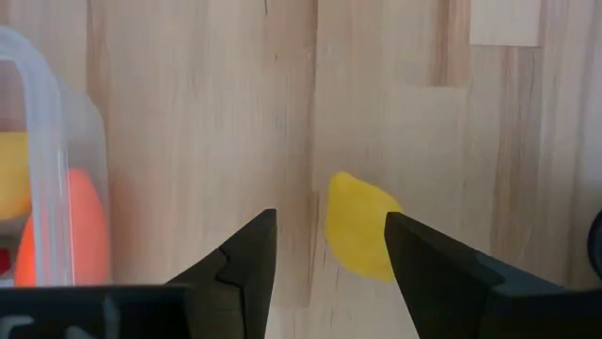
Prompt: If a hand at the photo's centre retreats from the orange blob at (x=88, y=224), does it go right or left?
(1) left
(2) right
Response: (2)

Prompt: If you had to nudge the orange blob into the gripper's reach, which direction, left or right, in the camera frame would you nudge it?
(1) right
(2) left
Response: (1)

